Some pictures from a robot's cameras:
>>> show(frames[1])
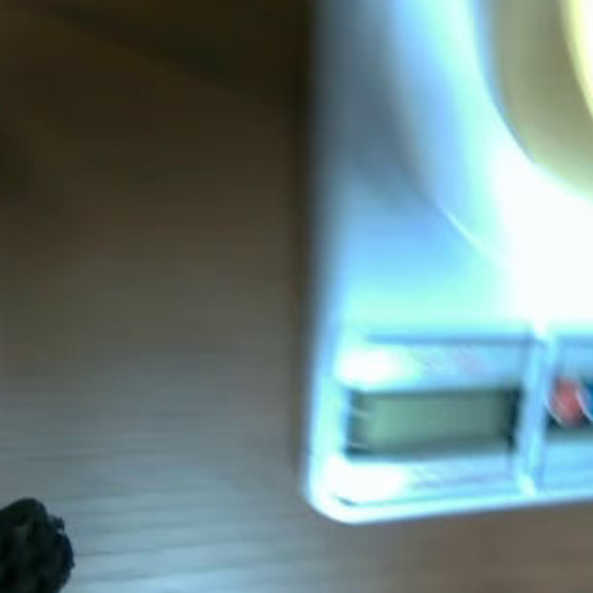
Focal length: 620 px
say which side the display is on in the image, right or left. Right.
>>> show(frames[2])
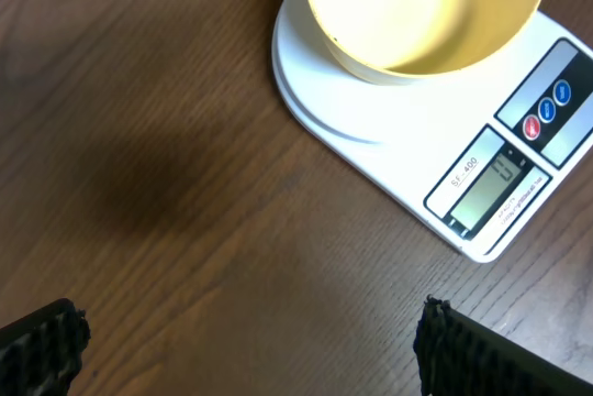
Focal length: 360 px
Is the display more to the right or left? Right.
